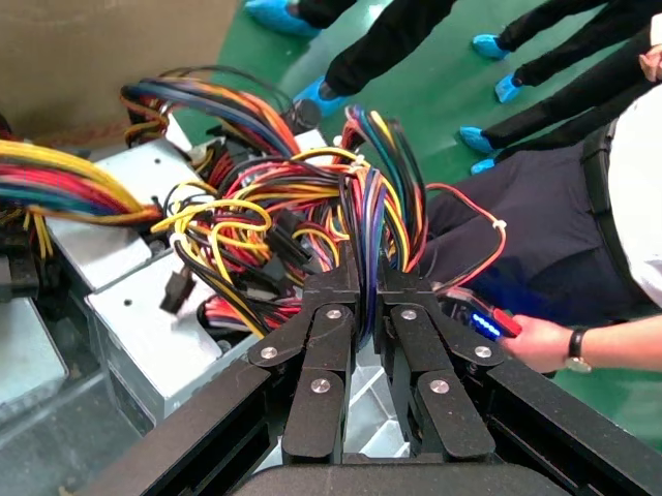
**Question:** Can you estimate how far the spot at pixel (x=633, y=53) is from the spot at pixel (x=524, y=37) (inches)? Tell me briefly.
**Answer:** 30.7 inches or so.

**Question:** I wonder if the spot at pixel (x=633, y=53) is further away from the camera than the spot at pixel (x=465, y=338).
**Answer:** yes

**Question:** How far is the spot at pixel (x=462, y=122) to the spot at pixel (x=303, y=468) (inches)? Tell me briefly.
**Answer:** Straight line: 83.4 inches.

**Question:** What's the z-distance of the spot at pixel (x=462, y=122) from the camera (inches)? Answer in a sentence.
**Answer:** That's 79.1 inches.

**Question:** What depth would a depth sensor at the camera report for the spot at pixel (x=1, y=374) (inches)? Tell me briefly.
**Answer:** About 7.6 inches.

